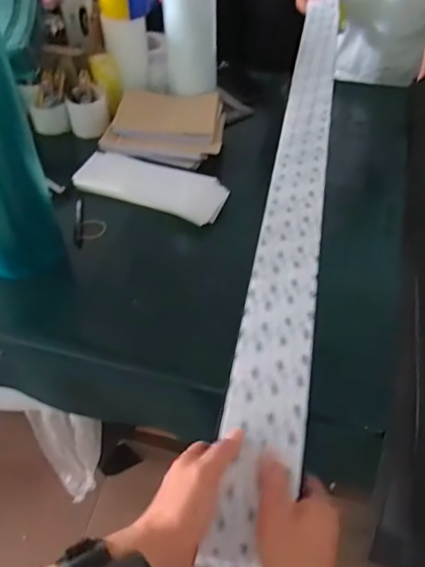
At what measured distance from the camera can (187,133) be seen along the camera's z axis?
1014 mm

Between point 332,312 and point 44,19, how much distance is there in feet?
3.16

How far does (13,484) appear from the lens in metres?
1.38

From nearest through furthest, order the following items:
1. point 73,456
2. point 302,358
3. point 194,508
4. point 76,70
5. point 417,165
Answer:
1. point 194,508
2. point 302,358
3. point 417,165
4. point 76,70
5. point 73,456

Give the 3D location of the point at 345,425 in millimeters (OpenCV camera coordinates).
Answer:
(314, 332, 1156)

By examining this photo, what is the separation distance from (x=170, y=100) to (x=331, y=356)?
710 millimetres

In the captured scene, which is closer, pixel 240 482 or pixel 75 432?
pixel 240 482

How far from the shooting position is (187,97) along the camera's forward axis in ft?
3.39

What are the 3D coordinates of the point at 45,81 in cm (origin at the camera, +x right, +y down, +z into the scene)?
(-36.7, -44.4, 104.6)

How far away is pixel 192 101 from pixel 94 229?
369 millimetres

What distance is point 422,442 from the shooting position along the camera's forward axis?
0.63 m

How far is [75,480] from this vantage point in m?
1.20

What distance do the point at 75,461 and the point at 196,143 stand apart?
0.79 m

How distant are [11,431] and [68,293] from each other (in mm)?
795

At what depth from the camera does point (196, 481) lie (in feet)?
1.34

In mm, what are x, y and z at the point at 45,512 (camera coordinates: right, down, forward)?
(-466, 637, 1372)

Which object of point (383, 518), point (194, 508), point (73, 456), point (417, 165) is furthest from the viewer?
point (73, 456)

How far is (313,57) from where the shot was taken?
38.82 inches

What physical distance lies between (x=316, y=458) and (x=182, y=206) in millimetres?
682

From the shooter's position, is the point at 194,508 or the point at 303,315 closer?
the point at 194,508

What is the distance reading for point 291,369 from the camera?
508 mm

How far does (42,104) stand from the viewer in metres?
1.06

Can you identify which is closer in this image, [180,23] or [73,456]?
[180,23]
